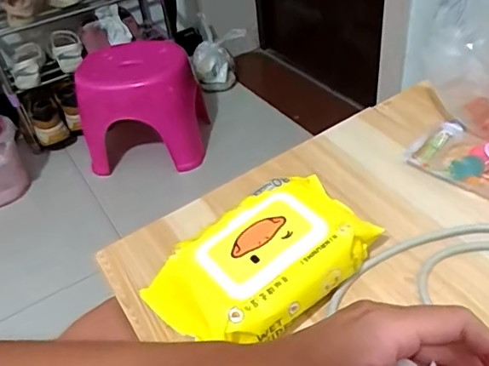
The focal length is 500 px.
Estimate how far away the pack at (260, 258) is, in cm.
40.0
